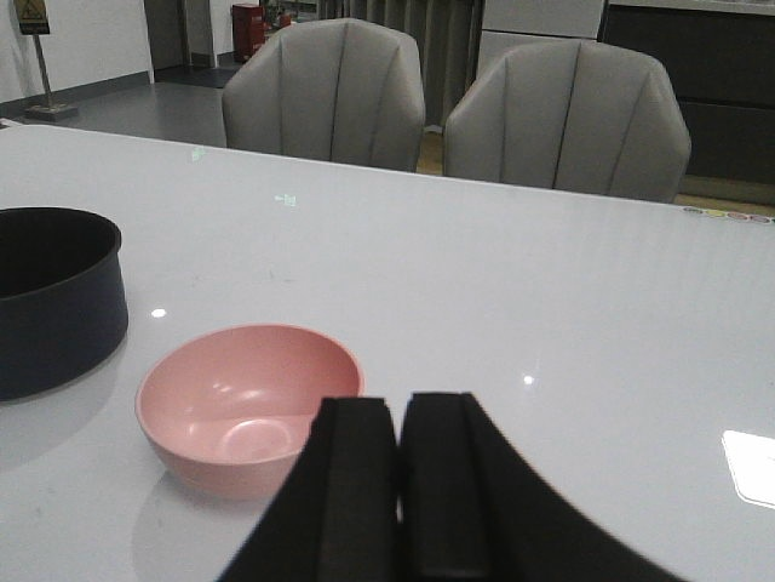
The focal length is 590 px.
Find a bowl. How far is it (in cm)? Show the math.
Location: (227, 406)
Edges: (175, 474), (302, 327)
Apparent span = √((302 - 175)² + (474 - 327)²) = 194 px
Physical span ≈ 13.1 cm
Distance from the camera = focal length × physical span / apparent span = 590 × 13.1 / 194 = 39.8 cm
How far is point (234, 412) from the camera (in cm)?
40.8
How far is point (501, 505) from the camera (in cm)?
7.9
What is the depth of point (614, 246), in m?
0.72
